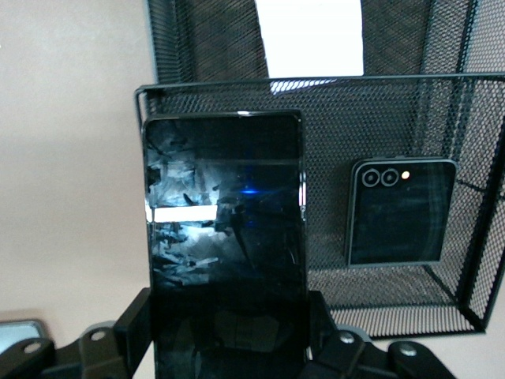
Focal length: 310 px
> need width of the small black phone at pixel (402, 212)
Tell me briefly.
73 millimeters or so.
> Let me know the depth of the long black phone at pixel (225, 238). Answer in a sentence.
It's 136 millimeters away.
> Please determine how far apart the long black phone at pixel (225, 238) and the small black phone at pixel (402, 212) are. Tell me briefly.
approx 148 millimeters
